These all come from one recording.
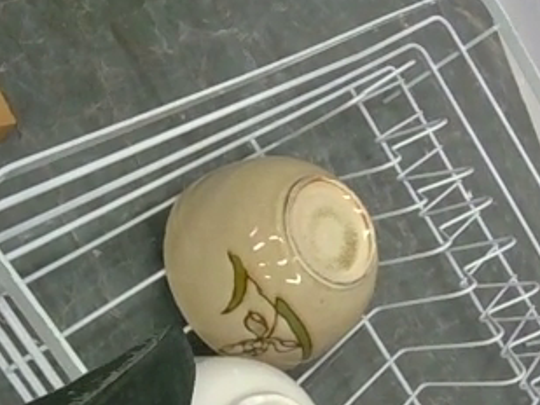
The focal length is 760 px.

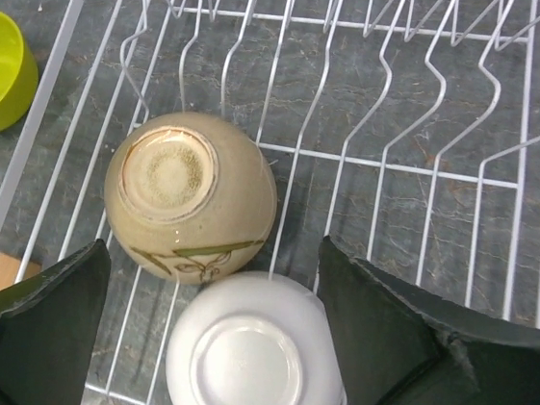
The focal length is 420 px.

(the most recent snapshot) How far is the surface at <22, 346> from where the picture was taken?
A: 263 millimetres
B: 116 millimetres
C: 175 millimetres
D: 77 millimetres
D
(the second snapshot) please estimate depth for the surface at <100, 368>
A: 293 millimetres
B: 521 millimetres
A
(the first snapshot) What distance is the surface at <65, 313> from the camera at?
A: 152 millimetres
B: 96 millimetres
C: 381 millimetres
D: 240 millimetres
C
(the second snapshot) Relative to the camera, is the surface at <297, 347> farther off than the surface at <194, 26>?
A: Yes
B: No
B
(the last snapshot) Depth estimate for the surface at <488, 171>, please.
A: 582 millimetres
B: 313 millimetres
B
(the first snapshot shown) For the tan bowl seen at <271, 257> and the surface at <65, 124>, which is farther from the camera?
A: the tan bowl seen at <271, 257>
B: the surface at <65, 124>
B
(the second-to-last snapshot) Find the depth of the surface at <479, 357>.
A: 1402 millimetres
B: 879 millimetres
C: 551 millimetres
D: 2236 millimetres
C
